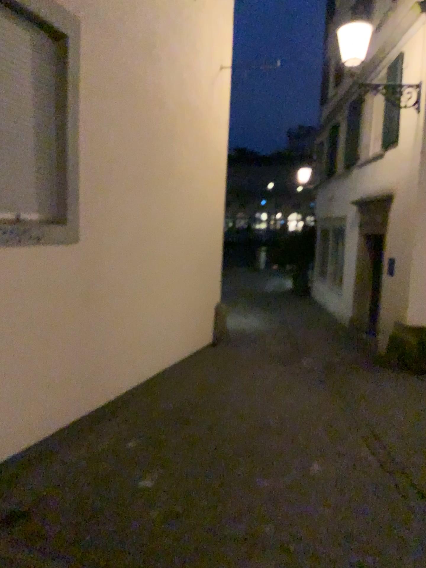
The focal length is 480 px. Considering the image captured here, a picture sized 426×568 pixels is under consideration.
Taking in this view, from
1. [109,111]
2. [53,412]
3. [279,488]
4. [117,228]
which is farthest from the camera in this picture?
[117,228]

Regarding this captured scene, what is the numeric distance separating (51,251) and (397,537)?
2688 mm

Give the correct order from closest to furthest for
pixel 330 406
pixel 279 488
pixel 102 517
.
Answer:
pixel 102 517
pixel 279 488
pixel 330 406

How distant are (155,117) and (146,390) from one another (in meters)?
2.77

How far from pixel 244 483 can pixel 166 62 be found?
13.6ft

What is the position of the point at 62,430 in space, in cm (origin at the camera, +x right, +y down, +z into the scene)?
(-113, 115, 360)

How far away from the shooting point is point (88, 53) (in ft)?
11.5

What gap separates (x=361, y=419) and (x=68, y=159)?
136 inches

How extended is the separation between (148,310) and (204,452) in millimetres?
1896

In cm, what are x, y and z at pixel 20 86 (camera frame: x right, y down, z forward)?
(-119, -118, 294)

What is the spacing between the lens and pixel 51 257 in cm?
323

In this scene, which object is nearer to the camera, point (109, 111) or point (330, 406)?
point (109, 111)

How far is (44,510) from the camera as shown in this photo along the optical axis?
2.55m

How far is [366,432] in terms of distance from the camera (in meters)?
4.14

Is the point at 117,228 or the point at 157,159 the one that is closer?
the point at 117,228

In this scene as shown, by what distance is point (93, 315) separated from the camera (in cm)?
387

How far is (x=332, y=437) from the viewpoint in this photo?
3980 millimetres

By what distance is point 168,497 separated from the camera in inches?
109

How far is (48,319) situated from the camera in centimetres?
325

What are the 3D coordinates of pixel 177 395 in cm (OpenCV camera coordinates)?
(-35, 118, 481)

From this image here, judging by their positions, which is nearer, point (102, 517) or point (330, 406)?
point (102, 517)

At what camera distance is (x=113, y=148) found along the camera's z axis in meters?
4.00

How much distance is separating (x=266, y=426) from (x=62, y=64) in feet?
10.7
